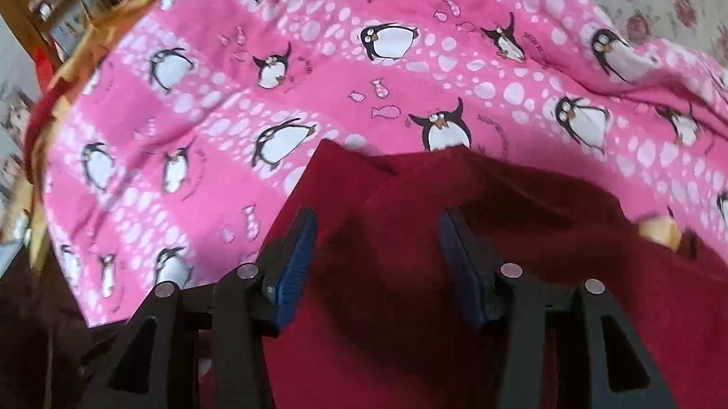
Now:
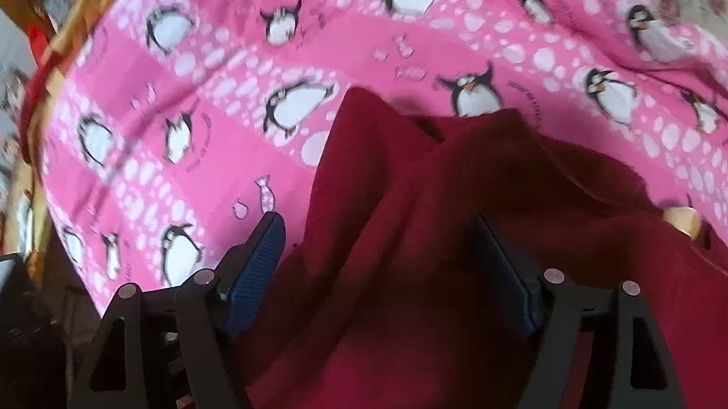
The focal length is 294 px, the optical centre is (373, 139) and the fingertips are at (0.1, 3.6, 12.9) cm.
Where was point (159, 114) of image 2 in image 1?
[159, 148]
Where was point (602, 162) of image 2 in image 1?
[569, 183]
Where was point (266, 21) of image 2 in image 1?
[258, 66]
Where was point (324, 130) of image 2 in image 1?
[304, 164]
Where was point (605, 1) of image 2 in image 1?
[569, 30]
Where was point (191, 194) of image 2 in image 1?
[184, 221]
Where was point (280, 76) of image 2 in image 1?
[269, 117]
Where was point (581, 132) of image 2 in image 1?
[550, 158]
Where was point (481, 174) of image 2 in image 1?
[440, 199]
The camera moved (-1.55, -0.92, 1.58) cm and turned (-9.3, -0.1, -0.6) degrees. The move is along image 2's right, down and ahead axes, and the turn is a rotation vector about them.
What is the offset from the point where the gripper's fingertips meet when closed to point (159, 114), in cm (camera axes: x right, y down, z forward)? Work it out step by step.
Same point in image 1: (159, 148)
Lens distortion: too large to triangulate
Depth ≈ 22.2 cm
Right of the camera ≈ -20.0 cm
Down from the camera ≈ -2.4 cm
From the fingertips = (right, down, depth) − fingertips = (-20.0, -2.4, 22.2) − (0.1, 3.6, 12.9) = (-20.1, -6.0, 9.3) cm
Between the fingers? no
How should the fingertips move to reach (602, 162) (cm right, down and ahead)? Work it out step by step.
Same point in image 1: (569, 183)
Lens distortion: too large to triangulate
Depth ≈ 12.9 cm
Right of the camera ≈ 13.1 cm
Down from the camera ≈ 1.3 cm
From the fingertips = (right, down, depth) − fingertips = (13.1, 1.3, 12.9) − (0.1, 3.6, 12.9) = (13.0, -2.3, 0.0) cm
Between the fingers? no
